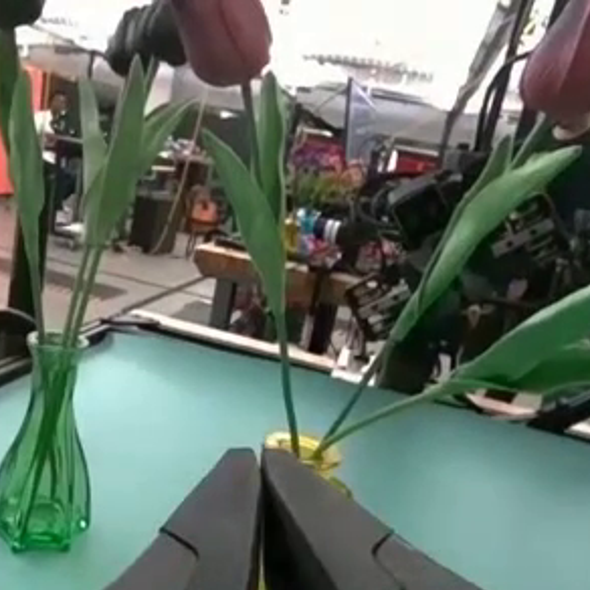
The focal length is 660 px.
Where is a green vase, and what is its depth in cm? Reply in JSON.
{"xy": [41, 502], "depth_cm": 40.5}
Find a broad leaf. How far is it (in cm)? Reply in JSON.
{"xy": [566, 322], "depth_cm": 26.6}
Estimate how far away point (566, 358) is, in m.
0.283
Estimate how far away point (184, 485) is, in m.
0.511
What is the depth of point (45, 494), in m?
0.406
